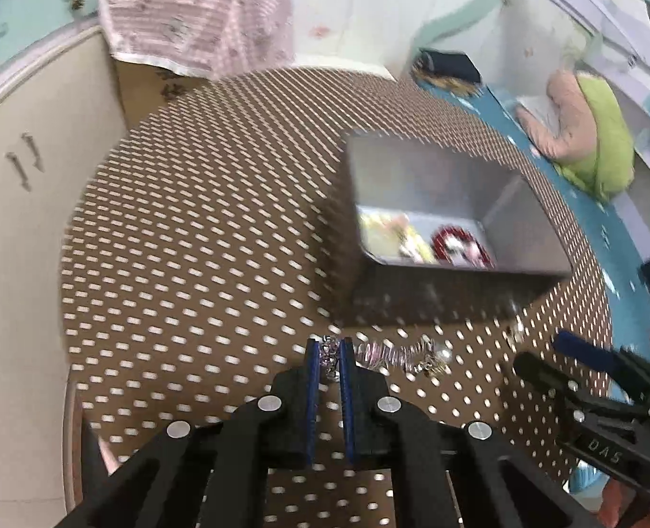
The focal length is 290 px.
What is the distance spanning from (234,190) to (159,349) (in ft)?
0.426

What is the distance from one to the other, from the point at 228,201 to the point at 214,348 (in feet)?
0.361

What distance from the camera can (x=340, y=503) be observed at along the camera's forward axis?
0.112m

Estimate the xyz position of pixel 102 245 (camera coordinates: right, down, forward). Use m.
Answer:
(-0.160, -0.014, 0.168)

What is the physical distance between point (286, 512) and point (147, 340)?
0.393 ft

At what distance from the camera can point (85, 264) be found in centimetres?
15.8

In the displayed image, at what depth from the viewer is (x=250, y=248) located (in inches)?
7.40

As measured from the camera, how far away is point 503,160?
0.330 m

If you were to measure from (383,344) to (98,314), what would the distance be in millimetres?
178

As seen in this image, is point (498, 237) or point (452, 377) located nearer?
point (452, 377)

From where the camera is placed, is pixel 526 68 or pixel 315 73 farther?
pixel 526 68

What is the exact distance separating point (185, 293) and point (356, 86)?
359mm

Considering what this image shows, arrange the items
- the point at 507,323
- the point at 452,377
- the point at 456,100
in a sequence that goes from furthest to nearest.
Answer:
the point at 456,100
the point at 507,323
the point at 452,377

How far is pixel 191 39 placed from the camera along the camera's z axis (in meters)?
0.596

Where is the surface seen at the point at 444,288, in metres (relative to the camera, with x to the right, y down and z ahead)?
(0.057, 0.011, 0.134)

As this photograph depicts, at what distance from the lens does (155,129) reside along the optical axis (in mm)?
250

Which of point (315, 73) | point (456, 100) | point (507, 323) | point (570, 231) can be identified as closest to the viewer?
point (507, 323)

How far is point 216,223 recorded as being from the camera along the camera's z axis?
0.195 m

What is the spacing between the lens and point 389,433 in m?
0.069

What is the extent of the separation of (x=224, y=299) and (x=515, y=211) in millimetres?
219

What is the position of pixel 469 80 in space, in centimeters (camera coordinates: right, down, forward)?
(73.7, -95.4, 116.8)

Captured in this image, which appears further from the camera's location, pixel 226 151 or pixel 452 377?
pixel 226 151

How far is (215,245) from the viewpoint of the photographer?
0.185 m
